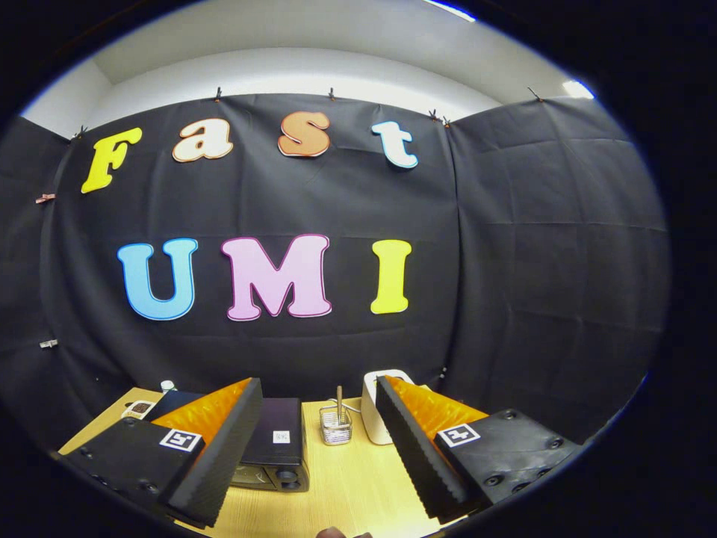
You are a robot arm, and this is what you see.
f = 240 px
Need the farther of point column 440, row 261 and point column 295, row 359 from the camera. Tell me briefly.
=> It's point column 440, row 261.
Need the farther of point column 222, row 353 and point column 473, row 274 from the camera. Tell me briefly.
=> It's point column 473, row 274.
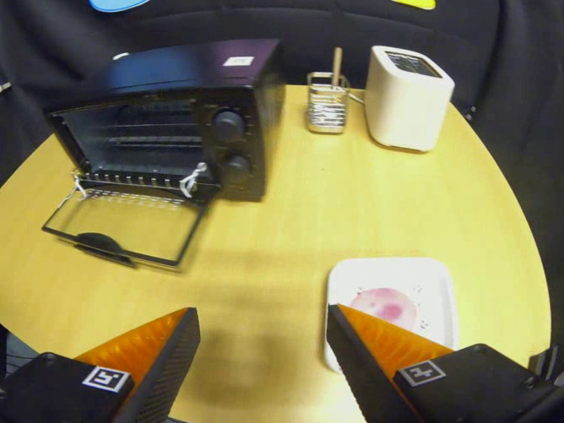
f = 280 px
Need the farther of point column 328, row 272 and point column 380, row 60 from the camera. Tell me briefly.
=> It's point column 380, row 60.
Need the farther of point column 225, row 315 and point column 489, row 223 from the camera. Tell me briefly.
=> It's point column 489, row 223.
